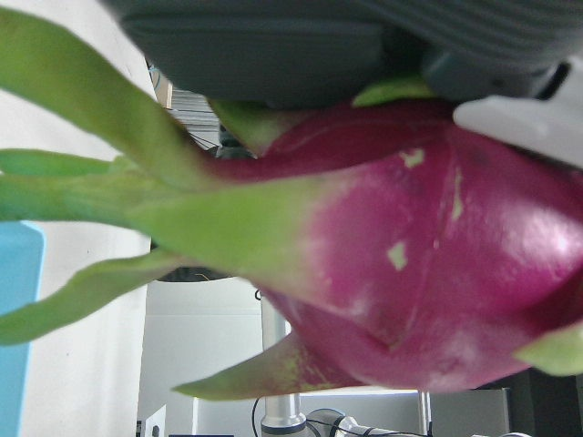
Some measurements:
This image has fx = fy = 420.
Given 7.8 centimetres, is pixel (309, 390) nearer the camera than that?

no

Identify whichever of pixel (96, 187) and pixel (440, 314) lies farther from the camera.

pixel (96, 187)

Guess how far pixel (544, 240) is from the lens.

7.8 centimetres

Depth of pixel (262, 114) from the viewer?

9.4 centimetres

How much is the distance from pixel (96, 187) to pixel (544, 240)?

9.9 centimetres

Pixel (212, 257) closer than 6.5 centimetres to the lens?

no

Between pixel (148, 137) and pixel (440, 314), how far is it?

7.2 centimetres

